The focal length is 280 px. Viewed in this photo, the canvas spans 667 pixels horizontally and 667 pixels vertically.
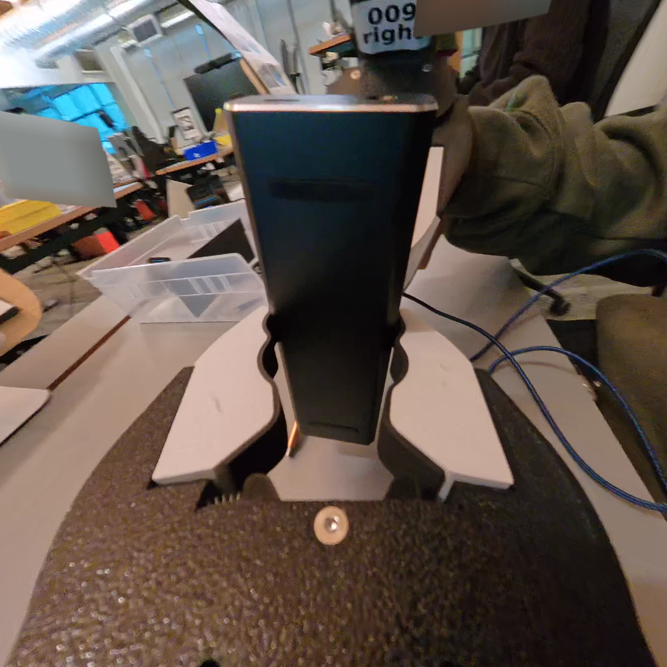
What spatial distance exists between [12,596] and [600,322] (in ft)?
1.623

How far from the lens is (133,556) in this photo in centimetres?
4.8

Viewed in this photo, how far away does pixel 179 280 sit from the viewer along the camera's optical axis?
13.61 inches

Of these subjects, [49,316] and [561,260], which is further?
[49,316]

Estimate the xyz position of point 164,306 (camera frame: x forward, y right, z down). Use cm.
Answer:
(40.0, -24.2, -3.8)

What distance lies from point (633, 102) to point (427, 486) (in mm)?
4500

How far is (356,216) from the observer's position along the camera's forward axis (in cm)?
7.8

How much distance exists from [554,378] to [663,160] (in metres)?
0.198

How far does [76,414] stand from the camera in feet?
1.059

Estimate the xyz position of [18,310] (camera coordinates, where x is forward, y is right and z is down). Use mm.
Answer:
(320, -360, -26)

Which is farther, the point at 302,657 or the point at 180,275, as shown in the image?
the point at 180,275

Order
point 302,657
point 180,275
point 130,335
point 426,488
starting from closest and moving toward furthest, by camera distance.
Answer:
point 302,657, point 426,488, point 180,275, point 130,335

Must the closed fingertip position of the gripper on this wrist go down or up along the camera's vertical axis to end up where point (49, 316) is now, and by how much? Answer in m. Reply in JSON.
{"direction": "up", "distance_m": 0.142}

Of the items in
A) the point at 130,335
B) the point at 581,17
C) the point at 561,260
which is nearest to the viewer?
the point at 561,260

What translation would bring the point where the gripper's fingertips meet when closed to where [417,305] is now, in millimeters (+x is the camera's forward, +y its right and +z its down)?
(174, 95, -21)

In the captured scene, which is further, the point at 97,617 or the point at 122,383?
the point at 122,383

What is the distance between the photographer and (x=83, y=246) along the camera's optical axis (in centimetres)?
377.3

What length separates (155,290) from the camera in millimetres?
375

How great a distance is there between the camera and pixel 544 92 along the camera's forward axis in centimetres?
20.3

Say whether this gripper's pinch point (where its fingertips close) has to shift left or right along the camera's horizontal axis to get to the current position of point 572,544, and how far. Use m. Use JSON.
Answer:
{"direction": "right", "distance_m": 0.043}

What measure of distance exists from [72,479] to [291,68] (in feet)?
8.776

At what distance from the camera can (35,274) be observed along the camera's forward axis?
385.4cm

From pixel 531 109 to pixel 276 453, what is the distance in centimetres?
28.0

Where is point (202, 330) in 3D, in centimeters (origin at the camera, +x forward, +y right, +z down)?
(39.2, -18.3, -0.5)

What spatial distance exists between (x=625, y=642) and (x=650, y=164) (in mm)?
344

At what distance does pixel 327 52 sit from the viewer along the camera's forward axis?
218.7 centimetres

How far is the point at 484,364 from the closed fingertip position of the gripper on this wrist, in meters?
0.163
